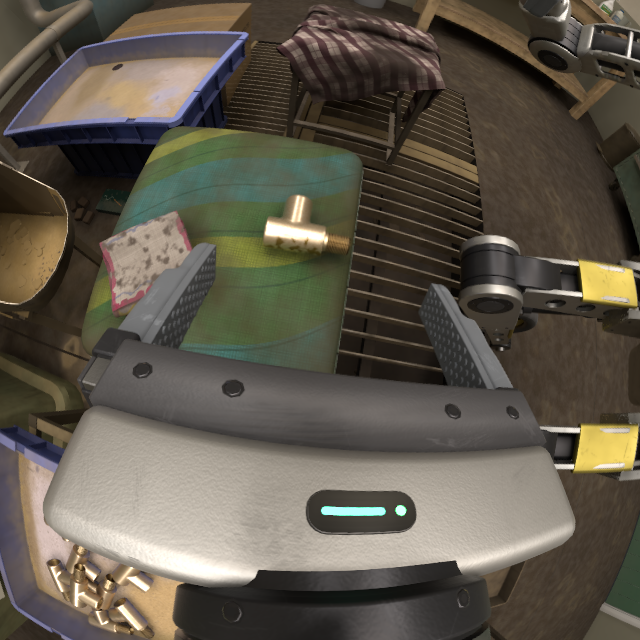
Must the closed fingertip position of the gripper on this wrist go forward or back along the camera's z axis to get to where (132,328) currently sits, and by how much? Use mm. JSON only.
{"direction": "back", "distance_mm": 70}

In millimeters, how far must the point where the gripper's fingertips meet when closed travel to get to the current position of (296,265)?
167

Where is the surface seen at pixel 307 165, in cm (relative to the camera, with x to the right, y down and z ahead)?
(-1.5, -19.1, 34.1)

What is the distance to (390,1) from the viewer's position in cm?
132.3

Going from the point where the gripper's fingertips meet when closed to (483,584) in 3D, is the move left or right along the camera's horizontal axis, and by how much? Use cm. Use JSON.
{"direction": "right", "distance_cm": 2.5}

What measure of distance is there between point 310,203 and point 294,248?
0.055 metres

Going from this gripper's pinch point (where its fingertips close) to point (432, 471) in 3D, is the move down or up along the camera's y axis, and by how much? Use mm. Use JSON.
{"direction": "down", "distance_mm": 50}

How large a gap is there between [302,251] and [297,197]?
2.32 inches

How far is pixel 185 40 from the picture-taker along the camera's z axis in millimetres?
506

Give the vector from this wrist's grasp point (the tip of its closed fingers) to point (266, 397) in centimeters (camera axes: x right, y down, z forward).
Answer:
(-1.3, 3.6, -9.2)

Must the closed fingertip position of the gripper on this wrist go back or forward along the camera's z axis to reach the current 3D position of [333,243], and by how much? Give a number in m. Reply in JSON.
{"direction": "forward", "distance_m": 0.145}

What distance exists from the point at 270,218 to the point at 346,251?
3.29 inches

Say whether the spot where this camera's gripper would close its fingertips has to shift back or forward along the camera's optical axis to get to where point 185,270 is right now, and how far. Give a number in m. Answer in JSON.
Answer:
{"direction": "back", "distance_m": 0.038}

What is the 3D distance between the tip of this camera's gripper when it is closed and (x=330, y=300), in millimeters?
159

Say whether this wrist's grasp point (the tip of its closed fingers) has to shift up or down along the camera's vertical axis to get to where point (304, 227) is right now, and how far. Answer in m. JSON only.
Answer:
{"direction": "up", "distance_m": 0.070}

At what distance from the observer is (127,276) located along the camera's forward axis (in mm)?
251

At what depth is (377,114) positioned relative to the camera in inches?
37.40

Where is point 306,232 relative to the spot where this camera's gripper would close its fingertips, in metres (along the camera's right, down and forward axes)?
(-0.015, -0.065, 0.135)

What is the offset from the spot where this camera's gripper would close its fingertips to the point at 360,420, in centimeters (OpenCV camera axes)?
(0.6, 4.1, -9.2)

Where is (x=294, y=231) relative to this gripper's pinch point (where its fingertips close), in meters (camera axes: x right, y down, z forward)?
(-0.027, -0.066, 0.134)
